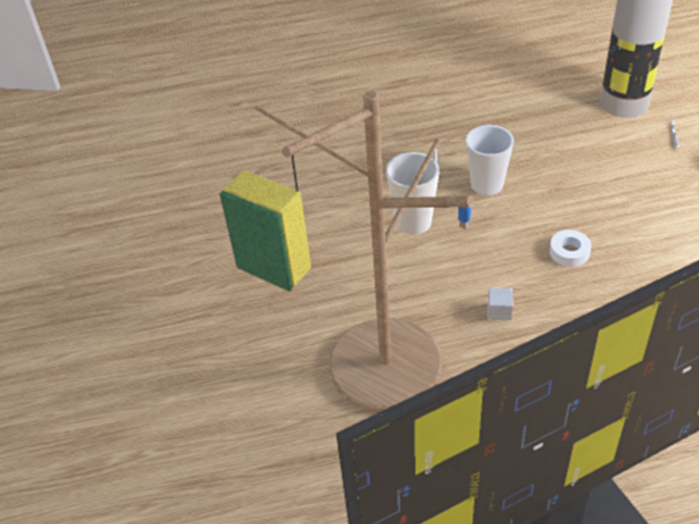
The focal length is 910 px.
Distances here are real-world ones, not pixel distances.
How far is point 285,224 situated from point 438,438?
26.5 cm

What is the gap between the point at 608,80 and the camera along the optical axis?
160.4 centimetres

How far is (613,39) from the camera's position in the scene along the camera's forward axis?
1.549 metres

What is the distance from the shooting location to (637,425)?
928 mm

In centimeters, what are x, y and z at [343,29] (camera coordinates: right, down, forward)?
(-1.2, -47.9, 187.8)

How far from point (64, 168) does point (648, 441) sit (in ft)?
3.670

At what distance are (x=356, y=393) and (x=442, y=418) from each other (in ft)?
1.738

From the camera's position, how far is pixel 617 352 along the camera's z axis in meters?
0.795

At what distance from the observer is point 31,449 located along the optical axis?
123.6 centimetres

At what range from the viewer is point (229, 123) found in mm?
1690

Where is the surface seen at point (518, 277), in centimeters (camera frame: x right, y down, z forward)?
(25.8, 2.3, 139.0)

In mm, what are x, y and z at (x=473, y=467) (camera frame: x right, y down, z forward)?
(110, 183, 810)

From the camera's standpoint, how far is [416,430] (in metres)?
0.717

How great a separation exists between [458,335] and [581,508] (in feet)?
1.143

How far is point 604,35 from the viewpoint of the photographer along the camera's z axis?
5.933 feet

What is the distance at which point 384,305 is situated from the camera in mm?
1182

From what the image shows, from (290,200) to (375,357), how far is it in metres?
0.462

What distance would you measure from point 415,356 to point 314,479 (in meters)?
0.228
